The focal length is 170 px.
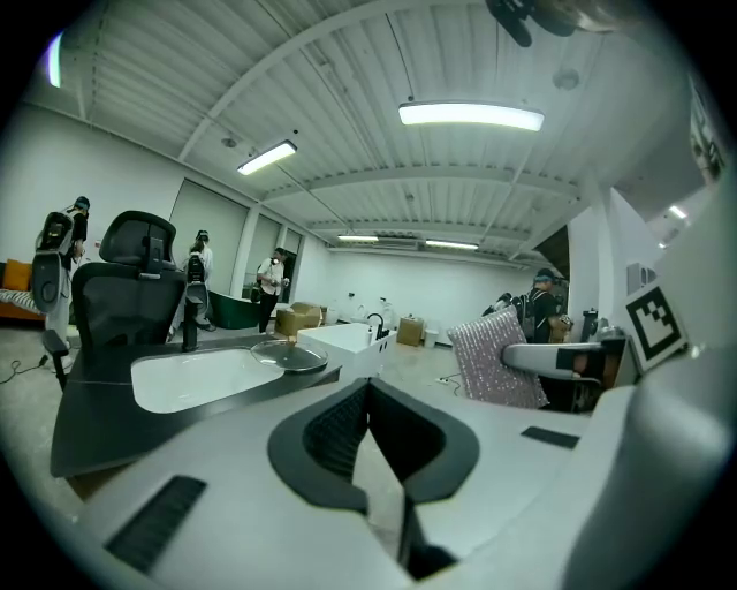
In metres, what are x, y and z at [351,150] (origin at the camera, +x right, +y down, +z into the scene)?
(-0.193, -1.903, 1.918)

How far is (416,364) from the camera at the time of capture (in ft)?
9.437

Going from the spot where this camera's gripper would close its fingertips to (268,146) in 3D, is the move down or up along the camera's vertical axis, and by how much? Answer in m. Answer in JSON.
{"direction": "up", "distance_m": 2.101}

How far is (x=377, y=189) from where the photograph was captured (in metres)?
2.776

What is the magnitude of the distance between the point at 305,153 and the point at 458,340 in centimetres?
292.7

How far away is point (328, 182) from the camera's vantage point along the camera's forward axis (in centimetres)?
256.3

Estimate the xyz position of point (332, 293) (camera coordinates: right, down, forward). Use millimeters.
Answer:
(-1164, -9, 5837)

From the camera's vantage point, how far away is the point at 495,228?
2986 millimetres

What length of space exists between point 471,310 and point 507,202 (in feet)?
9.455

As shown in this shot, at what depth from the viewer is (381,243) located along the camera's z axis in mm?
4977

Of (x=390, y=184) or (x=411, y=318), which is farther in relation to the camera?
(x=411, y=318)

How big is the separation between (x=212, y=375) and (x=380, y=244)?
498.7 centimetres

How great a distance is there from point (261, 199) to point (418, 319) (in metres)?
4.776

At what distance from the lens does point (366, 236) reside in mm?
4477

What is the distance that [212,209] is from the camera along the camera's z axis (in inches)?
99.82

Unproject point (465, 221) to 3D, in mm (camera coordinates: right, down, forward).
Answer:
(2057, -1488, 3162)

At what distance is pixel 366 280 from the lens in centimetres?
542.1

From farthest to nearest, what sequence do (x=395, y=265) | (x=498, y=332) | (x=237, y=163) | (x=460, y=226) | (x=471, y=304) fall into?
(x=395, y=265), (x=471, y=304), (x=460, y=226), (x=237, y=163), (x=498, y=332)

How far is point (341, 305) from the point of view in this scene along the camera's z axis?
5.660 m

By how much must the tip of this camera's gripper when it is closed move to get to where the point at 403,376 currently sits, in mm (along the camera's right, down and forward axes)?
(523, 1129, 2201)

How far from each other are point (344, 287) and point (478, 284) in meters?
4.023

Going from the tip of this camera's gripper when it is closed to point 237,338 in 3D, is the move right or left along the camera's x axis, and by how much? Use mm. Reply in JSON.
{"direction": "left", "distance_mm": 590}

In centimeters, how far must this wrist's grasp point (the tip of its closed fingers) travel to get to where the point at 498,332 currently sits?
16.2

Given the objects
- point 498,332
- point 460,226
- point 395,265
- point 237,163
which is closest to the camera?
point 498,332

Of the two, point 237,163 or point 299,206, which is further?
point 299,206

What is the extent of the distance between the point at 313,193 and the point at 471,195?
9.195 ft
